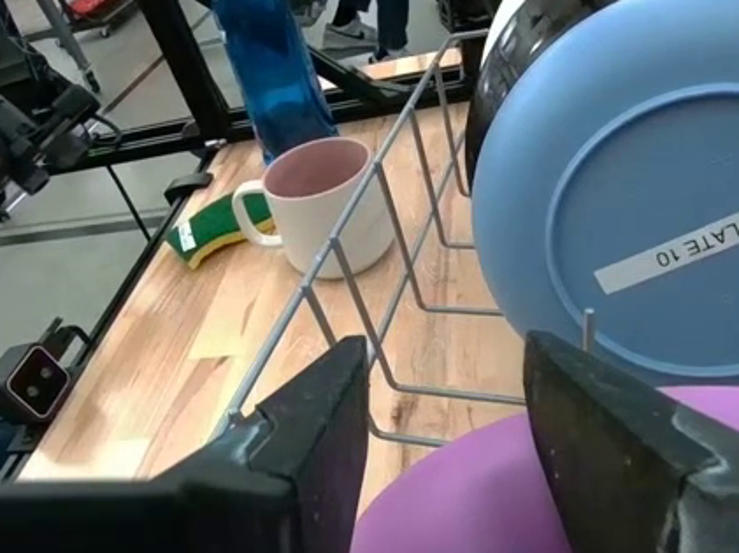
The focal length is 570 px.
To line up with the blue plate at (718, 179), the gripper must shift right.
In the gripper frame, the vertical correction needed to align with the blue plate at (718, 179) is 1.6 cm up.
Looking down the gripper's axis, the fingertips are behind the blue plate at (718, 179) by 9.6 cm.
